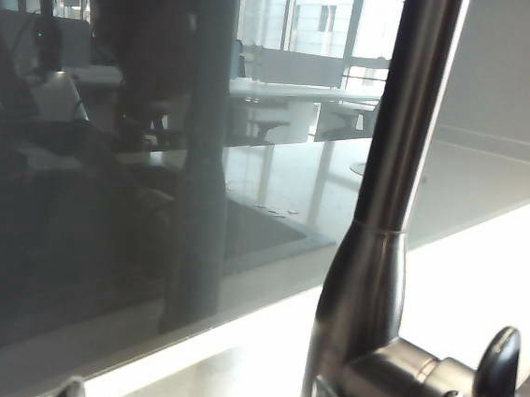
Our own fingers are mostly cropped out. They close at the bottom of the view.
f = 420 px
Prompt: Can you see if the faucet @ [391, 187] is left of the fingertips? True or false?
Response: false

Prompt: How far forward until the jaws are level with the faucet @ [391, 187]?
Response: 9.9 centimetres

